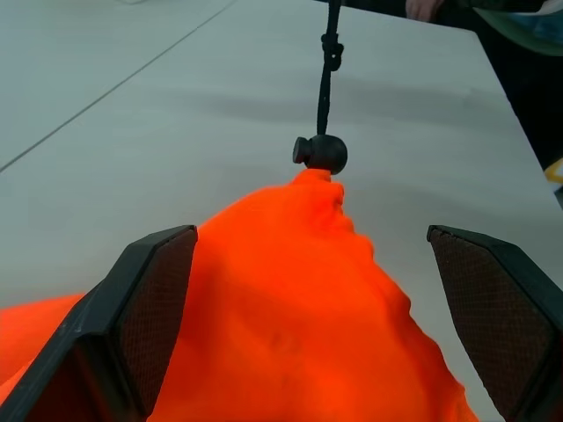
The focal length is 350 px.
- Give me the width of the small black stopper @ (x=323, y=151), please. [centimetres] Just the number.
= 1.4
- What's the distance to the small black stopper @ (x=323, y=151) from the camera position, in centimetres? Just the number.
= 14.0
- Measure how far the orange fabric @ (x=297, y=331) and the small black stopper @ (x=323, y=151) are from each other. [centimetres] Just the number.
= 7.4
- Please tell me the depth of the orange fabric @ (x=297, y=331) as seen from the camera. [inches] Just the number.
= 3.7
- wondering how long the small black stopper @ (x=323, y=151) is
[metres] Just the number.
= 0.022
